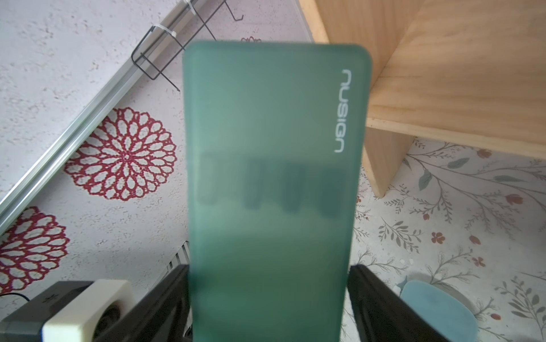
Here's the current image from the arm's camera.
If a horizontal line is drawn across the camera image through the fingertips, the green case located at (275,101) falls above it.
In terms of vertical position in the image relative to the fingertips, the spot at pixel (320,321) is further down.
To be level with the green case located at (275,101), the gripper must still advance 17 mm.
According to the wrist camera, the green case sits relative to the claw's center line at 76 mm up.
